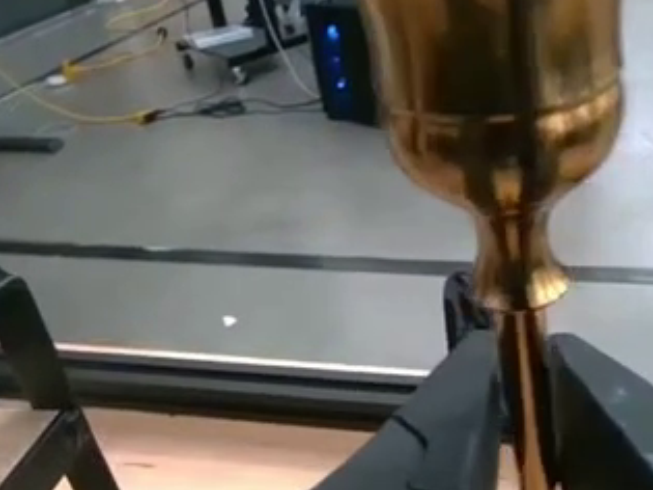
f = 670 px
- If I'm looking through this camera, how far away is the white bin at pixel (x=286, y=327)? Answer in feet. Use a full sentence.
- I can't find the white bin in this picture.
- I'm trying to figure out if pixel (x=175, y=127) or pixel (x=351, y=183) is closer to the camera. Which? Use a full sentence.
- Depth-wise, of pixel (x=175, y=127) and pixel (x=351, y=183), the nearer is pixel (x=351, y=183).
- Between pixel (x=133, y=25) and the candle stick holder at pixel (x=496, y=55), what's closest to the camera? Use a full sentence.
- Between the candle stick holder at pixel (x=496, y=55) and pixel (x=133, y=25), the nearer to the camera turns out to be the candle stick holder at pixel (x=496, y=55).
